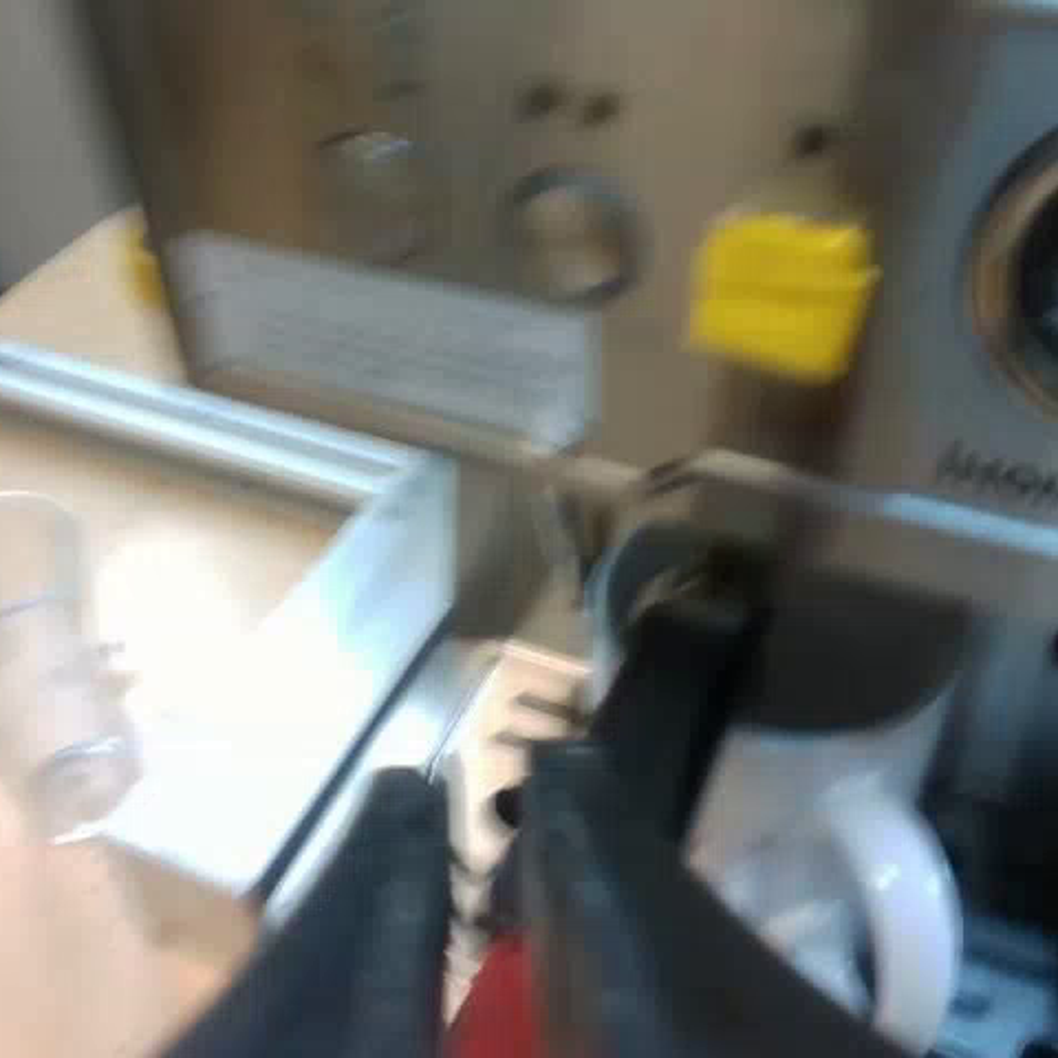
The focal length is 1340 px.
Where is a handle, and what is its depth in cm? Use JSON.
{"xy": [891, 849], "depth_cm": 28.1}
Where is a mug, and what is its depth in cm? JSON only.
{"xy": [812, 843], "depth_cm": 30.1}
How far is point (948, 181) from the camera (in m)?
0.161
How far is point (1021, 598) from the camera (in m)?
0.200
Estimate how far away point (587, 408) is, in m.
0.208
